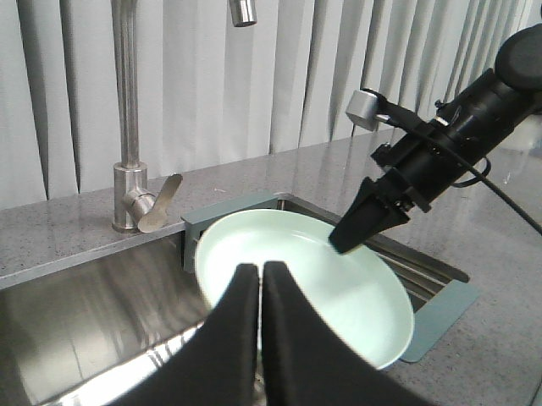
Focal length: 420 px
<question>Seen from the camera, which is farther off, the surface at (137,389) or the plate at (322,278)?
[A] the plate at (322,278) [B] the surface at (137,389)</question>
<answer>[A]</answer>
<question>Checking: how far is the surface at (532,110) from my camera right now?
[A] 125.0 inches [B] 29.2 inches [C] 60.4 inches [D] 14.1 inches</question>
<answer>[D]</answer>
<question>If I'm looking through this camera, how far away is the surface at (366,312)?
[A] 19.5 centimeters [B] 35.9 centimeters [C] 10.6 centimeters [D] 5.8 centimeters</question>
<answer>[B]</answer>
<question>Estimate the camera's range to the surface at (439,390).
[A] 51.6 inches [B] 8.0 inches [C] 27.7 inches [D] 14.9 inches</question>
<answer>[D]</answer>
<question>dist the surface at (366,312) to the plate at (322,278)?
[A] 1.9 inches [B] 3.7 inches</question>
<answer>[A]</answer>
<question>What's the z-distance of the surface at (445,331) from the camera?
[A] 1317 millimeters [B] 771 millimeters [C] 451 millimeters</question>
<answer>[C]</answer>
